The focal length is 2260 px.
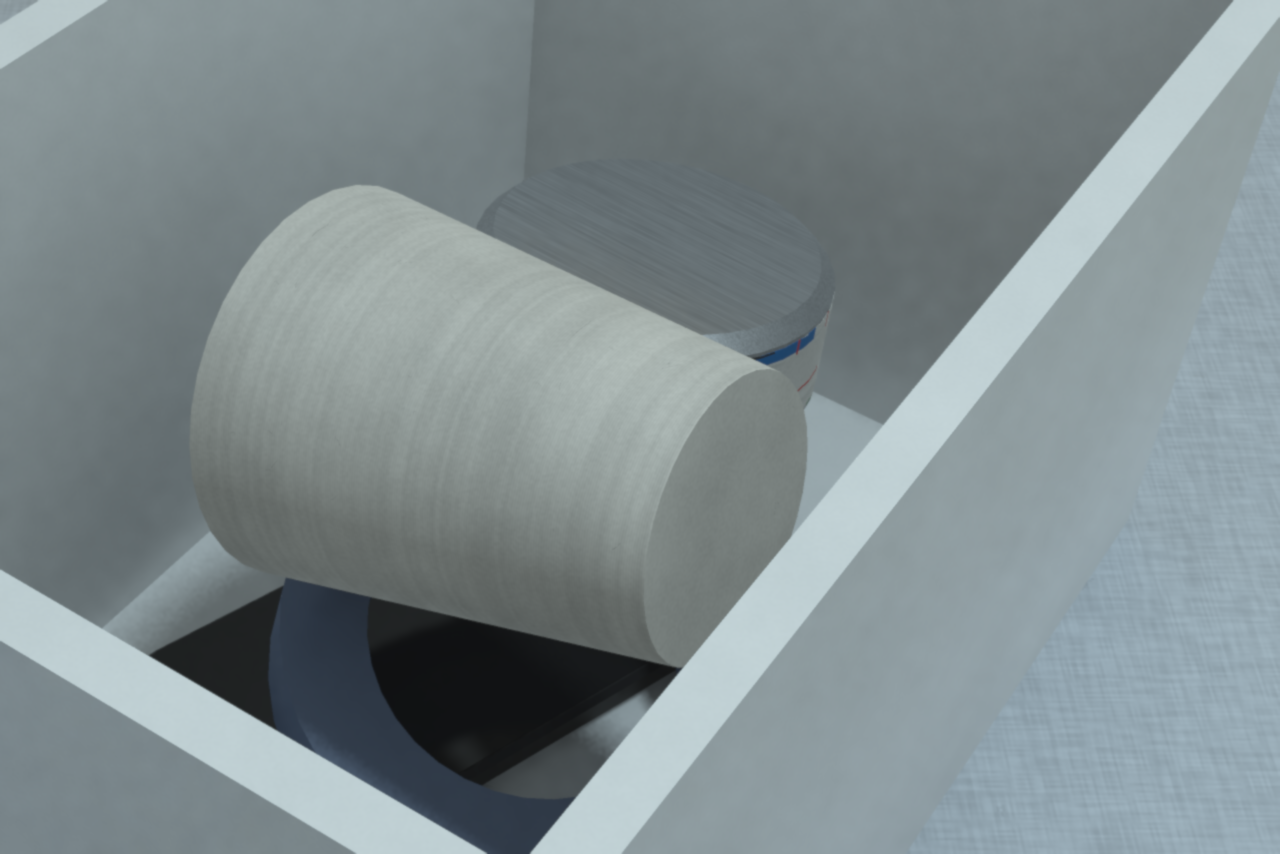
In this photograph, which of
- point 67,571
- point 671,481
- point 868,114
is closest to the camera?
point 671,481

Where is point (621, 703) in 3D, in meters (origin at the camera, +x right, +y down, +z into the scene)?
(-0.004, 0.066, 0.540)

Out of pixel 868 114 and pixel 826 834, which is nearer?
pixel 826 834

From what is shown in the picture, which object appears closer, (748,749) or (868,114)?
(748,749)

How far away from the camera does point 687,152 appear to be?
0.600m

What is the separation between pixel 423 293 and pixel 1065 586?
8.03 inches

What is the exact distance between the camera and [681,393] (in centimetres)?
40.9

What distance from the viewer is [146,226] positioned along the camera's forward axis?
0.487 m

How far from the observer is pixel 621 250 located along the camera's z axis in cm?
51.9

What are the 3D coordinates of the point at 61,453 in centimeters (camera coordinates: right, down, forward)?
(-12.7, 0.6, 49.6)

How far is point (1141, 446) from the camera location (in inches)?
22.32

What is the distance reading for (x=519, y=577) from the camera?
418mm

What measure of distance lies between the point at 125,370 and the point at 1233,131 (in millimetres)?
248

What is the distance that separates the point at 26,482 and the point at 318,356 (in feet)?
0.319

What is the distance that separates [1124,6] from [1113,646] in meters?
0.164

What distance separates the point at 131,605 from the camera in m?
0.549

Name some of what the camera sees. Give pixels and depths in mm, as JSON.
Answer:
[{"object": "cup", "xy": [486, 435], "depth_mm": 414}]

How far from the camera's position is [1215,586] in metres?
0.589
